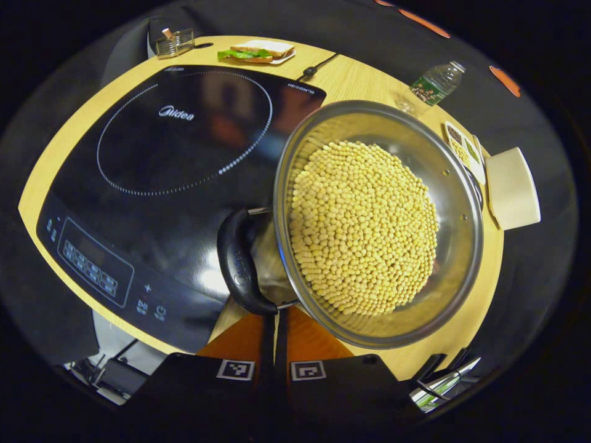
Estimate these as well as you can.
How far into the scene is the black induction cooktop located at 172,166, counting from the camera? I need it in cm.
12.5 centimetres
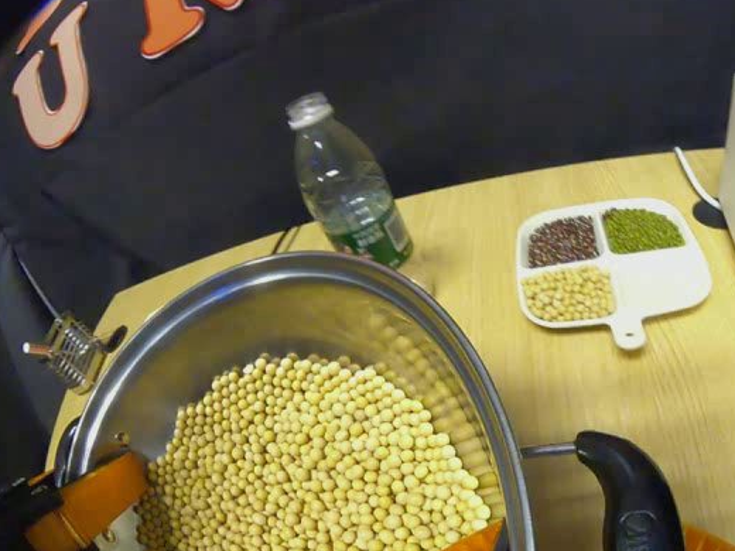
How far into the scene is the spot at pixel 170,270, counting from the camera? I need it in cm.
81.4 centimetres
